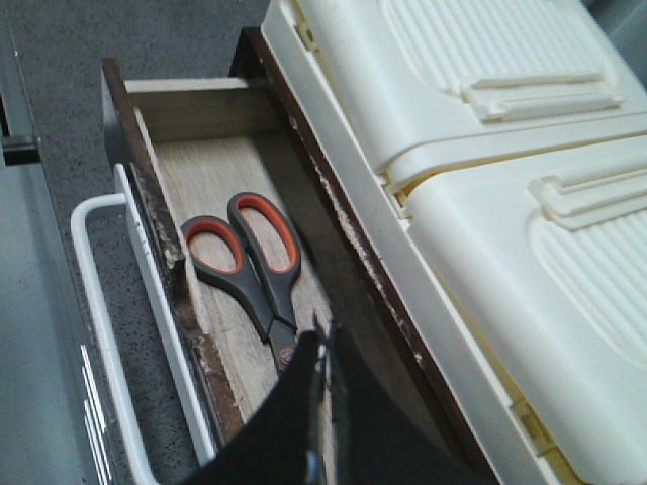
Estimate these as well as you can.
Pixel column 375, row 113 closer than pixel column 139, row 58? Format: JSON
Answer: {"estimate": true}
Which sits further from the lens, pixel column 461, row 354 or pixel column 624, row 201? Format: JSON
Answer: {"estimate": "pixel column 624, row 201"}
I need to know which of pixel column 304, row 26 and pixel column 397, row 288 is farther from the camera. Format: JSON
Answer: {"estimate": "pixel column 304, row 26"}
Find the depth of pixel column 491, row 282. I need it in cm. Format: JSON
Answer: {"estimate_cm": 20.3}
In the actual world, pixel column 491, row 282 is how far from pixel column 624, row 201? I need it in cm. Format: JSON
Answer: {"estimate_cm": 10.6}
